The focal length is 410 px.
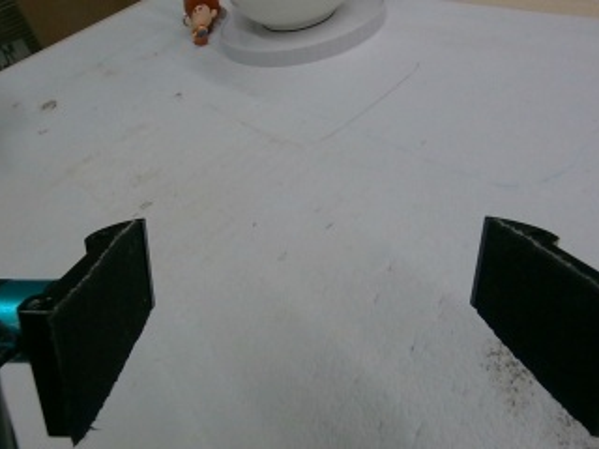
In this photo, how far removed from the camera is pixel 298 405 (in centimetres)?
16.1

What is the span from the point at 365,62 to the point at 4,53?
7.716ft

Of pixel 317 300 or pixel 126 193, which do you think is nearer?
pixel 317 300

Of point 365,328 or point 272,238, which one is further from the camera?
point 272,238

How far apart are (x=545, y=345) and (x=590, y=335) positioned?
0.036ft

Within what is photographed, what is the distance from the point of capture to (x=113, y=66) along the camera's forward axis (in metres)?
0.442

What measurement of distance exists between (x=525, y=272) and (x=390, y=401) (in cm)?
9.2

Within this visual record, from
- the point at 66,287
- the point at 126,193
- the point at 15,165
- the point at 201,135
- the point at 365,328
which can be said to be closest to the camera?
the point at 66,287

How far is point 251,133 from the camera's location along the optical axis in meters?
0.298

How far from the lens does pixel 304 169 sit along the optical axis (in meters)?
0.260

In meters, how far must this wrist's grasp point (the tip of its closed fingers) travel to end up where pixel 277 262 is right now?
0.100

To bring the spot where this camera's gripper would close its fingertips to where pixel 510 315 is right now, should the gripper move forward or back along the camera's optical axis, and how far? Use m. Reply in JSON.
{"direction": "back", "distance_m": 0.022}

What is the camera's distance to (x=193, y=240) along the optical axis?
0.765ft

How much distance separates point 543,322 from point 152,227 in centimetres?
21.6

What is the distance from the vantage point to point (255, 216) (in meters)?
0.238

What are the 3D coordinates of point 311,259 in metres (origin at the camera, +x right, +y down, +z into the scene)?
(0.006, 0.018, 0.210)

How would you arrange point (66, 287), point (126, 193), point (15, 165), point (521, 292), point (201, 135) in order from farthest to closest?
point (15, 165), point (201, 135), point (126, 193), point (521, 292), point (66, 287)

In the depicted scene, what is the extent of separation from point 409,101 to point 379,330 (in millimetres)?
178

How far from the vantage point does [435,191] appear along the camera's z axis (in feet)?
0.748

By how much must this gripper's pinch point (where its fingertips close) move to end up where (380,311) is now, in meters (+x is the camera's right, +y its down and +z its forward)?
(0.035, 0.032, 0.071)

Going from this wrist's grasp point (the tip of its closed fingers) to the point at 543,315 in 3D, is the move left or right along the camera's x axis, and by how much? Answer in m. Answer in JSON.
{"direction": "right", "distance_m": 0.047}

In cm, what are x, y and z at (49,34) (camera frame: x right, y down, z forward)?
(-102.8, -78.3, 159.0)

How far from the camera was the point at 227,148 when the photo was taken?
29.0 cm

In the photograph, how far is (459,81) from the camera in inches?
11.67

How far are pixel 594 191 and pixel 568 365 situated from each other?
0.171m

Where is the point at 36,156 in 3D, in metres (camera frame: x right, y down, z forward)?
(-0.229, -0.060, 0.337)
